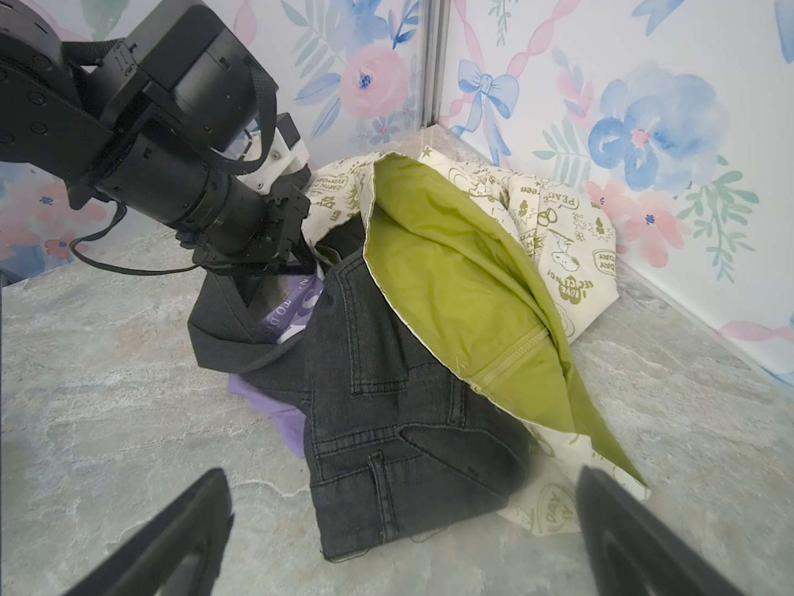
To line up with the dark grey denim at x=416, y=452, should the gripper head left or head right?
right
Is the lavender cloth at x=289, y=419 sitting left or right of the dark grey denim at x=416, y=452 in the photo?
left
In the direction the gripper is pointing, would moving 30 cm take the fingertips beyond the lavender cloth at x=289, y=419?
yes
Quick check: if the gripper pushes 6 cm straight ahead, do the fingertips go beyond the dark grey denim at x=416, y=452?
no
